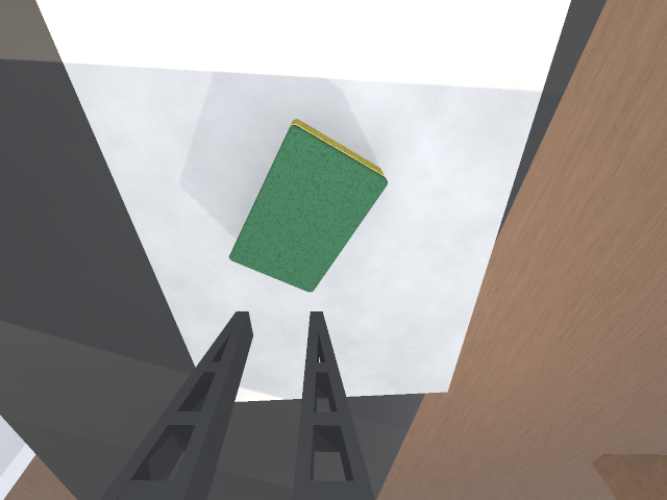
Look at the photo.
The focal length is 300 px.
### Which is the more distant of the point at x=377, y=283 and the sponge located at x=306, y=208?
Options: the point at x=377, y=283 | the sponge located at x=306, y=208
the point at x=377, y=283

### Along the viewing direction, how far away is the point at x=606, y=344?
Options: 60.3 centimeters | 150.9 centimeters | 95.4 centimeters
150.9 centimeters

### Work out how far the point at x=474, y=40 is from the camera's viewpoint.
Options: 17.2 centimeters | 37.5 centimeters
17.2 centimeters

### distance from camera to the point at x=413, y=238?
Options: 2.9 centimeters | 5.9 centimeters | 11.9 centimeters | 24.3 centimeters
24.3 centimeters

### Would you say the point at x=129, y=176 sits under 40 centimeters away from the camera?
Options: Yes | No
Yes

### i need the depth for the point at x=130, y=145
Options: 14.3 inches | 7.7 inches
7.7 inches

